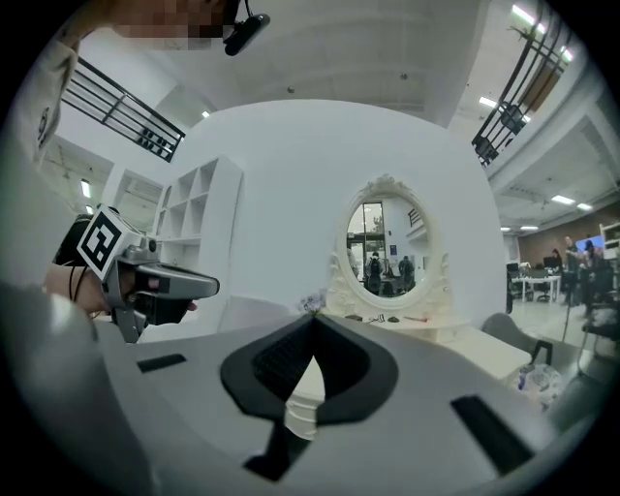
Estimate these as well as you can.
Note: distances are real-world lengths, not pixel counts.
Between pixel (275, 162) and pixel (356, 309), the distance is 1152mm.
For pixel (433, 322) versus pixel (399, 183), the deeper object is pixel (399, 183).
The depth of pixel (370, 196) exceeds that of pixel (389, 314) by 138mm.
